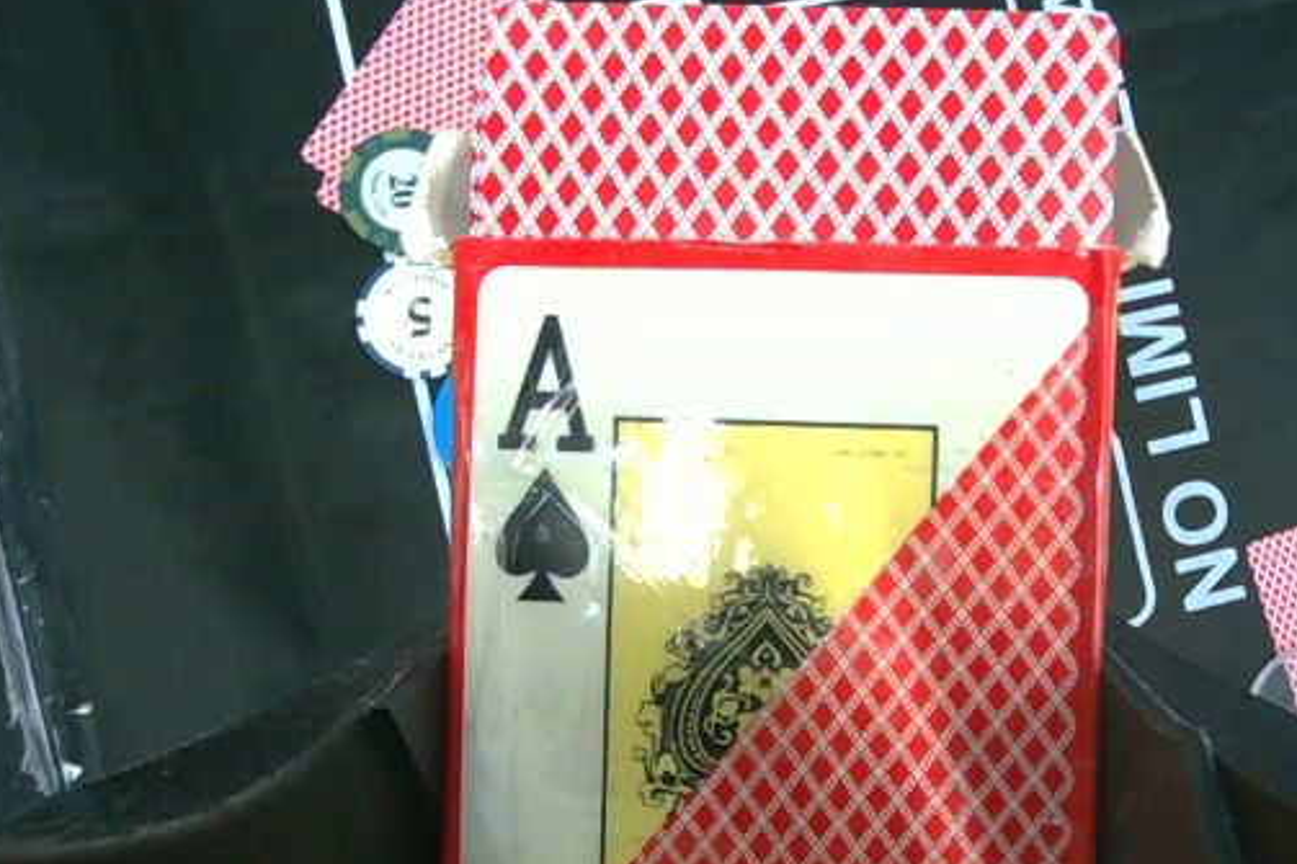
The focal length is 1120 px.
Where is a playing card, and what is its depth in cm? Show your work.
Position in the image: (759, 442)
Endpoints: (457, 646), (1094, 660)
Size in pixels = √((1094 - 457)² + (660 - 646)²) = 637 px
Physical size ≈ 6.1 cm
Depth = focal length · physical size / size in pixels = 1120 · 6.1 / 637 = 10.7 cm
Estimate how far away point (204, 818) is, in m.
0.069
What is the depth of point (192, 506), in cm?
35.0
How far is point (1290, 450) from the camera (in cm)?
37.8
